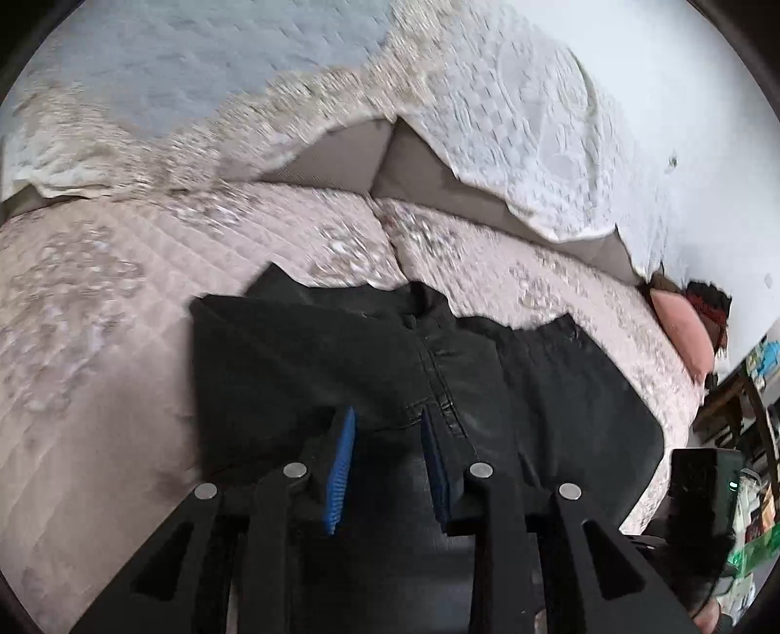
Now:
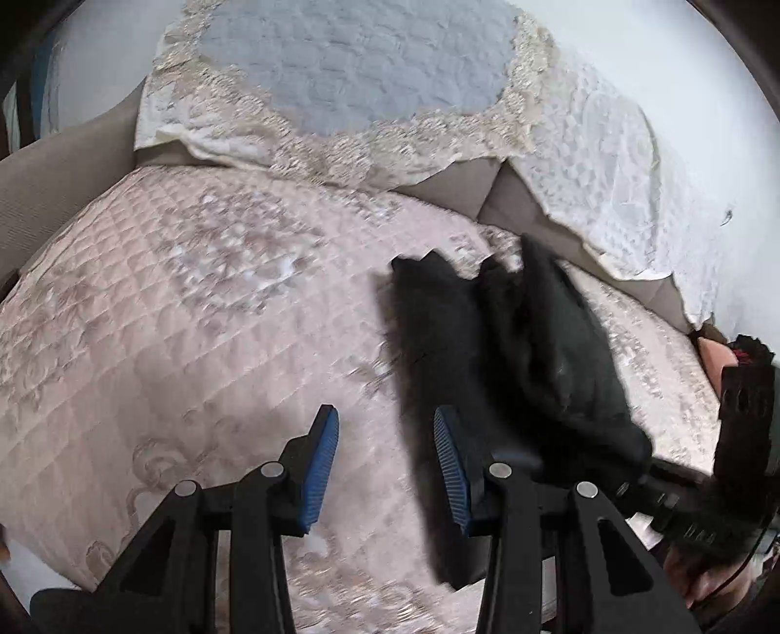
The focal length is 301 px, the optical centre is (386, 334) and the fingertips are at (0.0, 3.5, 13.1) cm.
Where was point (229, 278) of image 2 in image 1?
[44, 368]
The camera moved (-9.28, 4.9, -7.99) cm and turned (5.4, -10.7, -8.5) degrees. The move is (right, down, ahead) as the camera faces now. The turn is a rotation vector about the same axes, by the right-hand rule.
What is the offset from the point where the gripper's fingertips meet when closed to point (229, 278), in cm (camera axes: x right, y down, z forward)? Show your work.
In image 1: (44, 368)
Lens distortion: too large to triangulate
Depth by eye ≈ 22.5 cm
Right of the camera ≈ -13.1 cm
Down from the camera ≈ -4.7 cm
Offset = (right, down, depth) - fingertips = (-13.1, -4.7, 22.5) - (0.0, 3.5, 13.1) = (-13.1, -8.2, 9.4) cm
Is that point where the fingertips would close? no
